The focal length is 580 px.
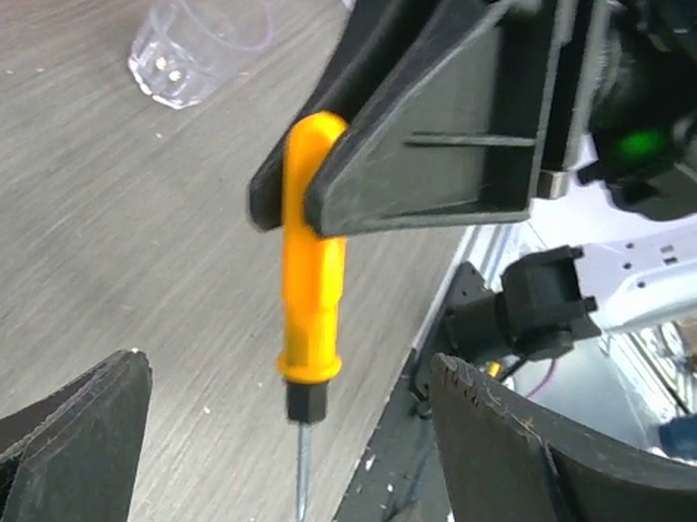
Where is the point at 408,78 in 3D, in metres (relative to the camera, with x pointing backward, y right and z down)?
(-0.155, 0.015, -0.047)

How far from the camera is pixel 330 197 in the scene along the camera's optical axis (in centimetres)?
14.3

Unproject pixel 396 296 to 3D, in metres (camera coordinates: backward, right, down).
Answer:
(-0.566, 0.046, 0.035)

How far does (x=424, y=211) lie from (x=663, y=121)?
151mm

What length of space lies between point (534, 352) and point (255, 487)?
27.4cm

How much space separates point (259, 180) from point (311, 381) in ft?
0.19

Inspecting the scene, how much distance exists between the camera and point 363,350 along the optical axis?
50.5cm

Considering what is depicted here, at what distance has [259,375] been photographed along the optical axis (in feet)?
1.37

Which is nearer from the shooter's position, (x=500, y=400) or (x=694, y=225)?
(x=500, y=400)

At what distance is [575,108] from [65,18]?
0.38m

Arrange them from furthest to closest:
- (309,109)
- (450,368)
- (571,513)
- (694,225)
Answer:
(694,225)
(309,109)
(450,368)
(571,513)

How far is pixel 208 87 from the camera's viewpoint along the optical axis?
17.63 inches

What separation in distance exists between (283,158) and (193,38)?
0.28m

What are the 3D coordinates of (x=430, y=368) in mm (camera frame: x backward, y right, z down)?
(-546, 76, 101)

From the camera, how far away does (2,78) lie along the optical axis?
1.189ft

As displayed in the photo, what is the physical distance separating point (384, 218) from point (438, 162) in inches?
1.04

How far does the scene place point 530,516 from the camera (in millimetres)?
86

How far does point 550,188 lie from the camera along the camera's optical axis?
18.9 cm

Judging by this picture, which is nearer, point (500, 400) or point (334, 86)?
point (500, 400)

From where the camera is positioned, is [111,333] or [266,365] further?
[266,365]

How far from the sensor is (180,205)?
0.42m

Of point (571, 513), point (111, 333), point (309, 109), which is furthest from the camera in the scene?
point (111, 333)

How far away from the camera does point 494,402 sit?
0.10 meters
